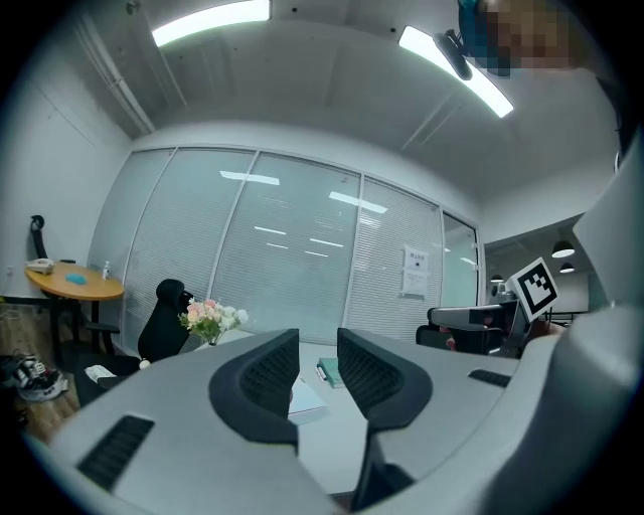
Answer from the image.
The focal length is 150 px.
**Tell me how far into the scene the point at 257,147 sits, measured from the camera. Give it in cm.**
About 135.5 cm.

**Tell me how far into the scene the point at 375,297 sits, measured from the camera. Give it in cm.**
About 136.0 cm.

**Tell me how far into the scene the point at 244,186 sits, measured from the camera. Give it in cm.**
About 129.0 cm.

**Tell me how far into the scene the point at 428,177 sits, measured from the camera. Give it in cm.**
About 177.5 cm.

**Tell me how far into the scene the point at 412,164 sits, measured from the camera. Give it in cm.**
About 174.9 cm.

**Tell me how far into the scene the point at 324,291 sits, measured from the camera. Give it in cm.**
About 127.5 cm.

